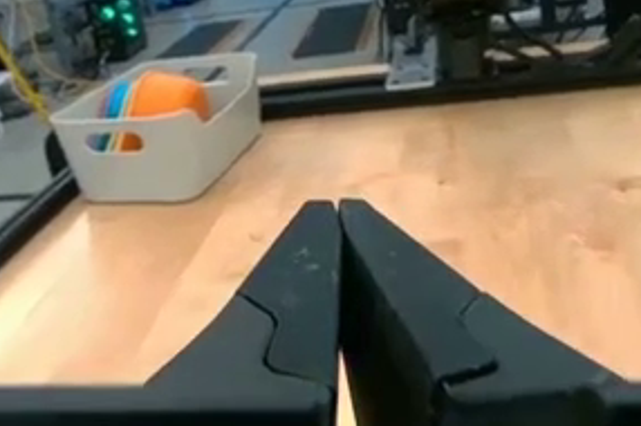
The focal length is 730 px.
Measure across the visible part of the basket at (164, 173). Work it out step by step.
Physical size ≈ 19.0 cm
Edges: (61, 143), (259, 120)
Size in the image = √((259 - 61)² + (143 - 120)²) = 199 px
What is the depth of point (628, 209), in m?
0.482
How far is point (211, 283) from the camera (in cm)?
48.9
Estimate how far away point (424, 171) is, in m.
0.598
